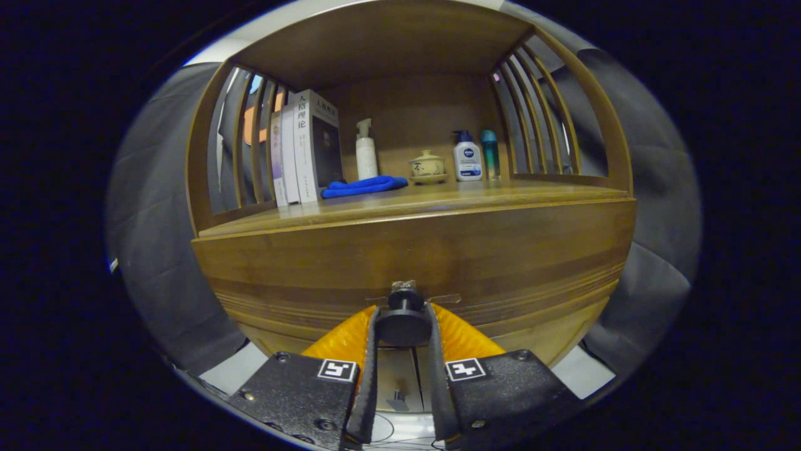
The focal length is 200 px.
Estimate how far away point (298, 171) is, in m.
0.321
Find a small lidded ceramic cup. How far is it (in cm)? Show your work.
Pixel: (427, 166)
Edges: (409, 168), (445, 165)
Span in the image = √((445 − 409)² + (168 − 165)²) = 36 px
Actual span ≈ 7.5 cm
Depth = focal length × actual span / span in the image = 200 × 7.5 / 36 = 41.7 cm
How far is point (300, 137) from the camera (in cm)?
29.8
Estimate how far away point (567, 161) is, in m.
0.229
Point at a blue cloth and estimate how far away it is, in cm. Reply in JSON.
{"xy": [366, 185], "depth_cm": 34.2}
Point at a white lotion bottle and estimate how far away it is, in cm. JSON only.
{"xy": [467, 156], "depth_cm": 41.3}
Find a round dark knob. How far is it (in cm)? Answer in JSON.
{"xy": [404, 320], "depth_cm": 10.9}
